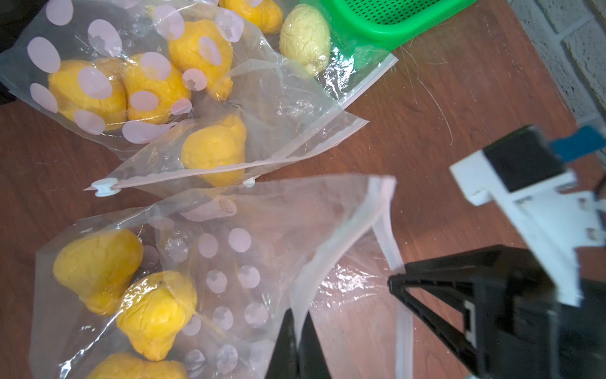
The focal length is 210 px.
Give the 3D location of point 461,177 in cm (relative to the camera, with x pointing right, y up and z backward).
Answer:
(11.0, 1.1, -14.2)

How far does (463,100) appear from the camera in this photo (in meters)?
0.352

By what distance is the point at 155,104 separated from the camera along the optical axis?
22.9 cm

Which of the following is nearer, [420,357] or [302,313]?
[302,313]

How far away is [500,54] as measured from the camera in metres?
0.380

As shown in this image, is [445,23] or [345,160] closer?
[345,160]

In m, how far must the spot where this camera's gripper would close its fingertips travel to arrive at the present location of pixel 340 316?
0.204

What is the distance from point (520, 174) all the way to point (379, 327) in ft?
0.752

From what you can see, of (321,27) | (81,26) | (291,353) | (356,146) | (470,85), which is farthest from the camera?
(470,85)

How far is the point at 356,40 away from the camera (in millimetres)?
258

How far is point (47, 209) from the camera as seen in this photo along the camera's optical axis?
25.4cm

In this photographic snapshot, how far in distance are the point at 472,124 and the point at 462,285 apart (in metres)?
0.316

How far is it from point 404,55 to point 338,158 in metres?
0.212

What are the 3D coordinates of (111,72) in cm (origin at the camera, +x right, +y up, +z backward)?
(-17.9, 11.0, -20.3)

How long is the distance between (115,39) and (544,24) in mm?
666

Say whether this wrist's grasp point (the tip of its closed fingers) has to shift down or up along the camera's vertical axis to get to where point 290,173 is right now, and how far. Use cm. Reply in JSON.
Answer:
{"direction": "up", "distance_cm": 7.8}

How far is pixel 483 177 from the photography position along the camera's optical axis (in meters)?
0.133

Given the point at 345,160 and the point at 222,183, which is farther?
the point at 345,160

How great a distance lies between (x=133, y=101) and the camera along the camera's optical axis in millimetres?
219

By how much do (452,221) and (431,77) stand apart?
223 mm

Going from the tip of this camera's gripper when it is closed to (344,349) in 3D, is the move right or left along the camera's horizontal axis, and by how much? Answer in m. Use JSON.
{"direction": "right", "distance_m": 0.057}

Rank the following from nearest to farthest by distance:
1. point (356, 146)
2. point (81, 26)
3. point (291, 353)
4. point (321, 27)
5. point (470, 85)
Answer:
point (291, 353) < point (81, 26) < point (321, 27) < point (356, 146) < point (470, 85)

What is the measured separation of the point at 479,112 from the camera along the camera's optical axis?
0.352 metres

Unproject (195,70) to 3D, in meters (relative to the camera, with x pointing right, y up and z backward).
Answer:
(-0.112, 0.126, -0.230)

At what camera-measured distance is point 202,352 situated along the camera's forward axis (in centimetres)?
23.6

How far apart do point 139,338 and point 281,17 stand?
37.9 centimetres

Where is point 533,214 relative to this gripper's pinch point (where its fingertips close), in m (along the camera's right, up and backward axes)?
(0.126, 0.041, -0.018)
